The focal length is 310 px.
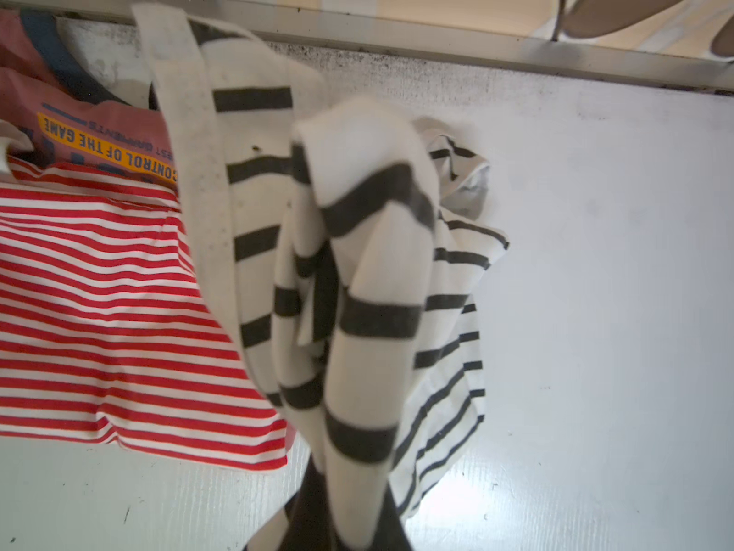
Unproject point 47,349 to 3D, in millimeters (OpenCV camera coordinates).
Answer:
(-195, 42, 173)

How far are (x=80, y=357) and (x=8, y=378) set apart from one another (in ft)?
0.106

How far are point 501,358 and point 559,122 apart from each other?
182 mm

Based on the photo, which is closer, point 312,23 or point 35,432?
point 35,432

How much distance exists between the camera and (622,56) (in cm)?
27.2

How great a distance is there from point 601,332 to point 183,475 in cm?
35.3

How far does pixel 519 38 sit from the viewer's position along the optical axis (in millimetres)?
260

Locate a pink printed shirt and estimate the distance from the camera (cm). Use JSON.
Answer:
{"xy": [1, 86], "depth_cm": 17.3}

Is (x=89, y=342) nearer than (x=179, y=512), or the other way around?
(x=89, y=342)

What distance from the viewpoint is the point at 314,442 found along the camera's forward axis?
77mm

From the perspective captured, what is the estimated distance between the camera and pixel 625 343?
27.2cm

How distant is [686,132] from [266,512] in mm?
446

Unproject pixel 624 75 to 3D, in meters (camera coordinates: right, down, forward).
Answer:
(0.211, -0.155, 0.269)

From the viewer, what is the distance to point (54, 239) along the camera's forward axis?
0.170 meters

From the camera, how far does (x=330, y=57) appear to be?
0.228m

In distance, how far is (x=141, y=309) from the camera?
0.192 meters

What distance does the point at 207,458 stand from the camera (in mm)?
176

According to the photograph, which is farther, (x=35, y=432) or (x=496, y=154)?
(x=496, y=154)
